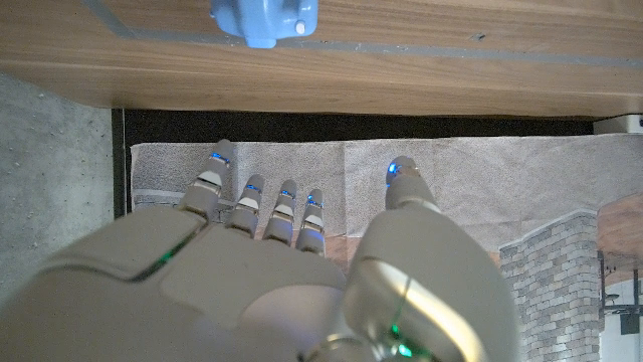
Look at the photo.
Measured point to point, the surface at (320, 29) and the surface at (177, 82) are 26.1 cm apart.
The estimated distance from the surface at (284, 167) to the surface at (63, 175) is 41.4 cm.
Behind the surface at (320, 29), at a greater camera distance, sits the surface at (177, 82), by 11.4 cm.
